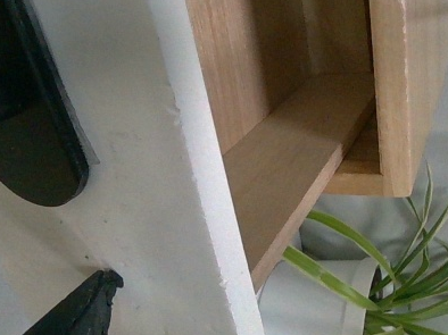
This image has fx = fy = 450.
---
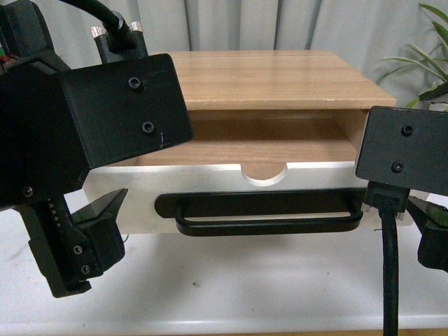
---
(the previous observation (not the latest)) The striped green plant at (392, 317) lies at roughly 0.464 meters from the camera.
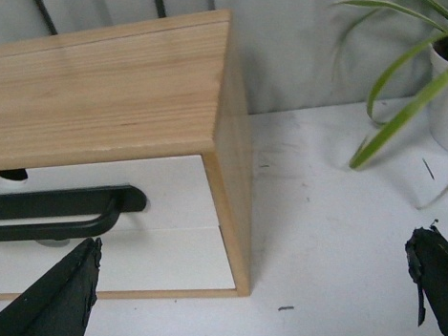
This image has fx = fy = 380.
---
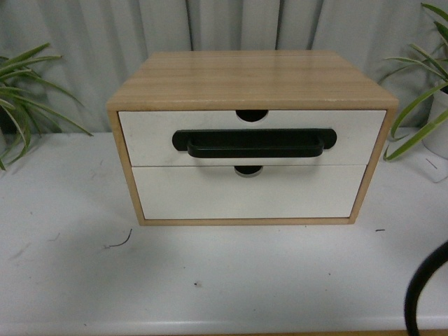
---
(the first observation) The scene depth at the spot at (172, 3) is 0.067 meters.
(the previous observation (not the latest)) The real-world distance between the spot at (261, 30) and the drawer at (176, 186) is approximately 0.312 meters.
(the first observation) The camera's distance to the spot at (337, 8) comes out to 0.271 meters.
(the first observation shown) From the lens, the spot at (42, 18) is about 0.073 meters away.
